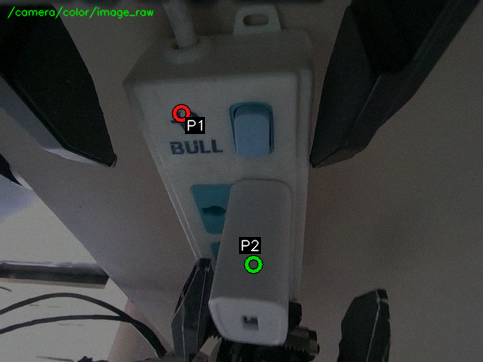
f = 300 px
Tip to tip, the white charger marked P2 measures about 5.8 centimetres.
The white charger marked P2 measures 2.3 centimetres across.
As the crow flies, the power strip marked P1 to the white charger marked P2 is 5.2 centimetres.
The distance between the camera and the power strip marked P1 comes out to 9.4 centimetres.
